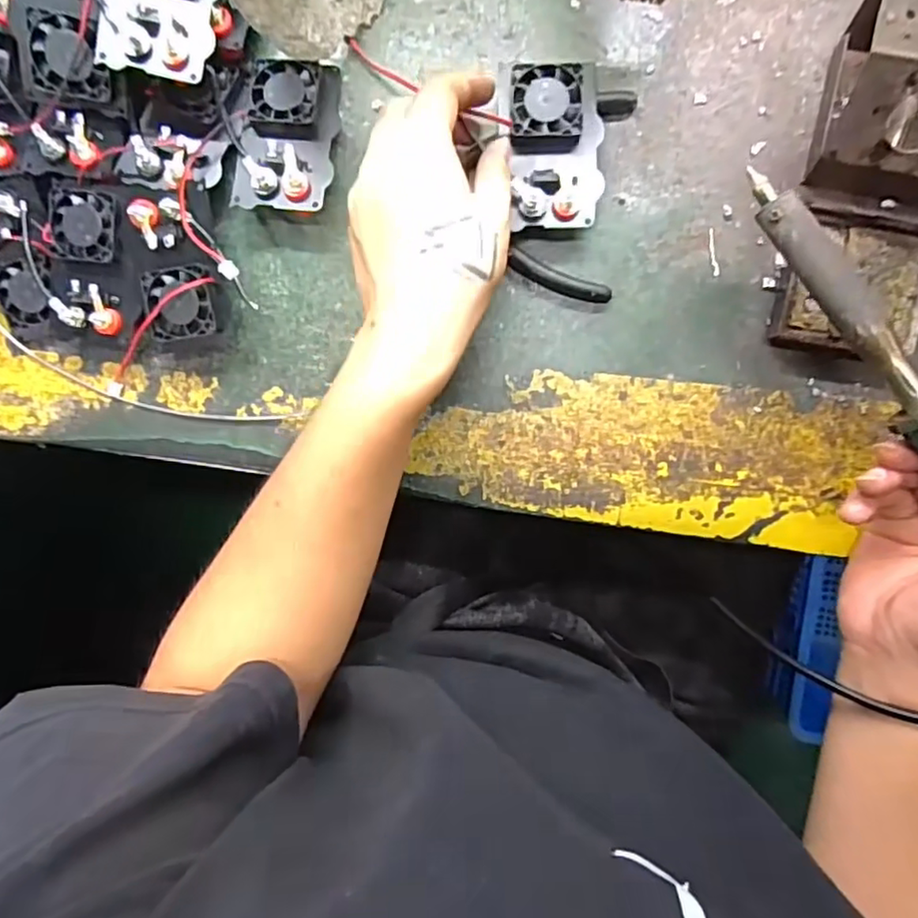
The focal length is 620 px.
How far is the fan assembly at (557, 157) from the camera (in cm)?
34.6
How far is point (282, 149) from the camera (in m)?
0.352
